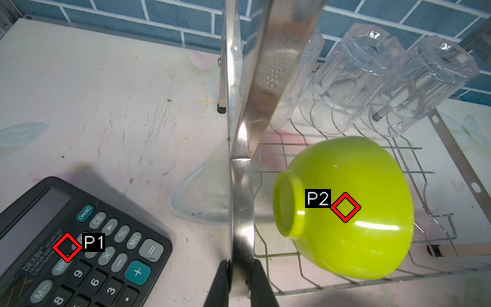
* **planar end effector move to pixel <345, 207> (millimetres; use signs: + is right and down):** 58, -28
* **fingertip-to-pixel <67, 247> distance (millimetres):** 185
